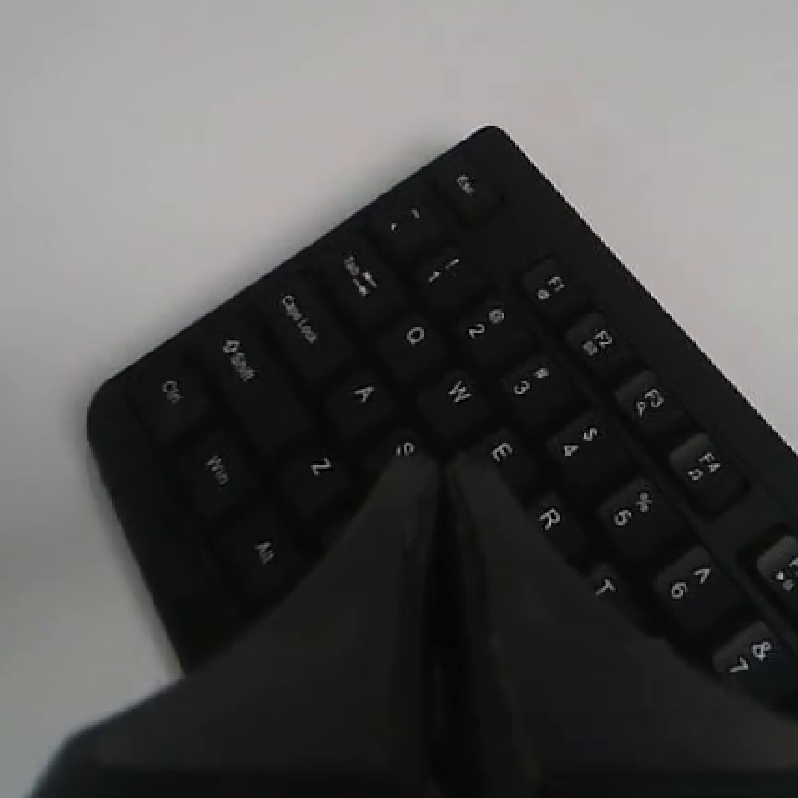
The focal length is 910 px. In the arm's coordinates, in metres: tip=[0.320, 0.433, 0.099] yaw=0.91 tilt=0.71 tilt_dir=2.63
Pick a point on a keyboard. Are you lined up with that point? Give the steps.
Keyboard: at (460, 319)
Spot straight below the gripper: (483, 608)
Gap right in the picture ≈ -0.004 m
Gap up in the picture ≈ 0.070 m
Picture right, in the arm's axes = (cos(yaw), sin(yaw)) = (cos(0.91), sin(0.91)) = (0.614, 0.790)
Picture up, in the arm's axes = (-sin(yaw), cos(yaw)) = (-0.790, 0.614)
Move = gap right × picture right + gap up × picture up = -0.004 × (0.614, 0.790) + 0.070 × (-0.790, 0.614) = (-0.058, 0.040) m
Target = tip + move = (0.320, 0.433) + (-0.058, 0.040) = (0.262, 0.473) m
Distance to move = √((-0.058)² + 0.040²) = 0.070 m
Lined up (within 0.02 m)? 0.070 ≥ 0.02, so no
